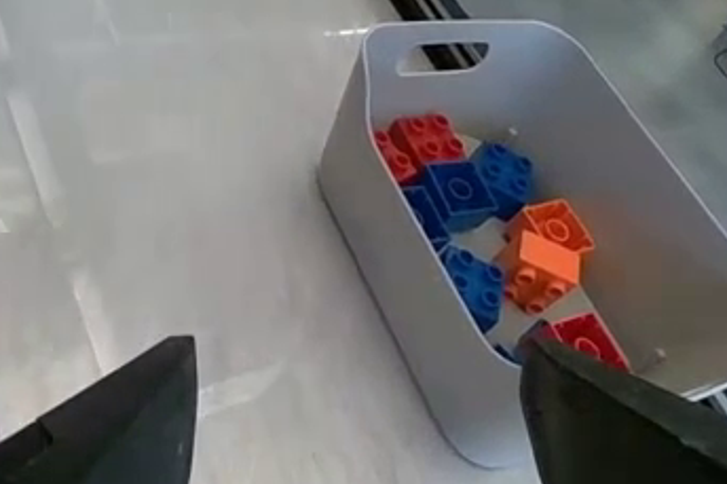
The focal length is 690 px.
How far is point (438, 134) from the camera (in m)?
0.368
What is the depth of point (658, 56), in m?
2.296
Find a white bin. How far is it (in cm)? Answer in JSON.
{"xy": [692, 309], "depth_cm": 32.1}
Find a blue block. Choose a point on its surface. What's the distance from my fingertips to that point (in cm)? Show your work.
Where the fingertips would meet: pixel (356, 374), depth ≈ 10.9 cm
Blue block: pixel (451, 180), depth ≈ 35.2 cm
Forward = object depth - fingertip depth = 35.2 - 10.9 = 24.3 cm
Right of the fingertips ≈ 7.2 cm
Down from the fingertips ≈ -5.8 cm
Straight-line distance = √(forward² + right² + down²) = √(24.3² + 7.2² + (-5.8)²) = 26.0 cm
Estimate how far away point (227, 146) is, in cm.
35.1
